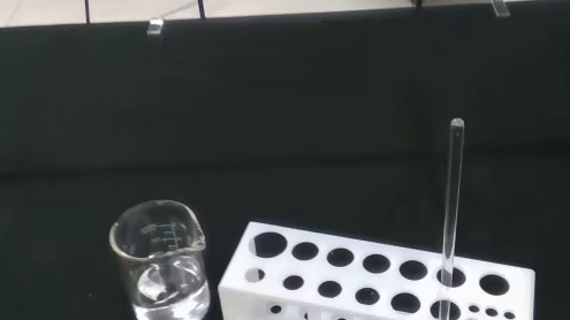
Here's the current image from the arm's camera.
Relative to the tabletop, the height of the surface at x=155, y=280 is 68 mm.
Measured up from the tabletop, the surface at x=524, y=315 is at 90 mm.
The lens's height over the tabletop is 499 mm.
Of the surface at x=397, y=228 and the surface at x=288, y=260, the surface at x=397, y=228 is lower.
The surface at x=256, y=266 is 87 mm above the tabletop.
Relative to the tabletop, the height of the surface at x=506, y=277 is 90 mm.
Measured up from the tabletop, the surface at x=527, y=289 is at 90 mm.
